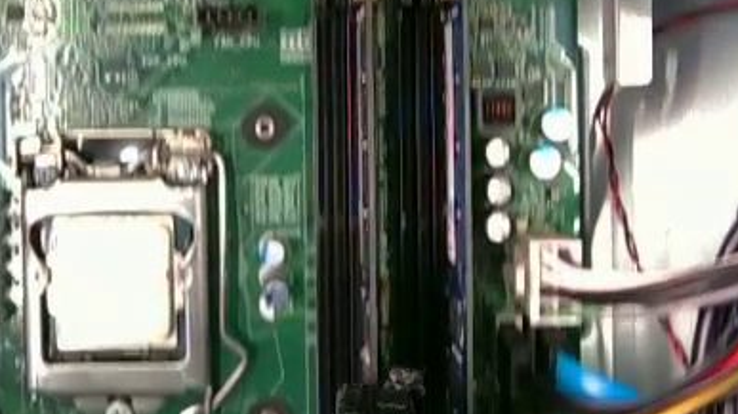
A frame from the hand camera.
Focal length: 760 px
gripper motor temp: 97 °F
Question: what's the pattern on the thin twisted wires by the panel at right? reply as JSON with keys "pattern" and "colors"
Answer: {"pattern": "twisted pair", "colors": ["red", "black"]}

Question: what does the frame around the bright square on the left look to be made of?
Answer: silvery metal

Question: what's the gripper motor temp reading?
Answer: 97 °F

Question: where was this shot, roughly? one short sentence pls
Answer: It looks like the inside of an opened computer.

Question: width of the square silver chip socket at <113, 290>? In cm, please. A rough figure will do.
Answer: Somewhere near 5 centimetres.

